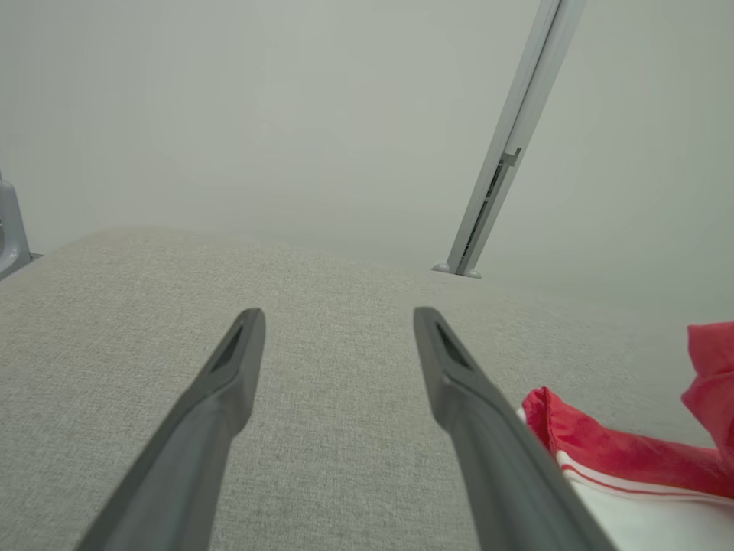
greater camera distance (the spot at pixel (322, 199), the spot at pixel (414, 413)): the spot at pixel (322, 199)
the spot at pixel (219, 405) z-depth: 7 cm
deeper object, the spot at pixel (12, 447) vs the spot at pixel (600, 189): the spot at pixel (600, 189)
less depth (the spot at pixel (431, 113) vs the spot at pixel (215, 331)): the spot at pixel (215, 331)
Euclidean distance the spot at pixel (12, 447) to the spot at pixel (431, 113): 74 cm
